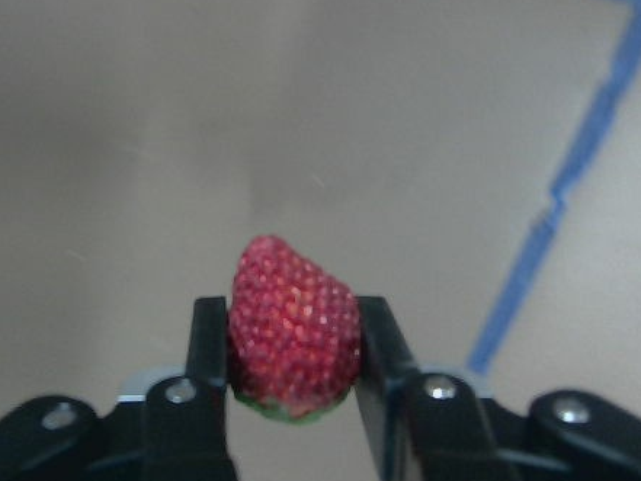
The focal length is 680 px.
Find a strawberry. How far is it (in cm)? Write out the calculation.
Location: (294, 316)
Endpoints: (294, 250), (294, 420)
Apparent size = 420 − 250 = 170 px
Physical size ≈ 3.5 cm
Distance from the camera = focal length × physical size ÷ apparent size = 680 × 3.5 ÷ 170 = 14.0 cm
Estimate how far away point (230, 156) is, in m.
0.17
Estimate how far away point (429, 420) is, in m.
0.10
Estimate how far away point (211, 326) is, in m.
0.14
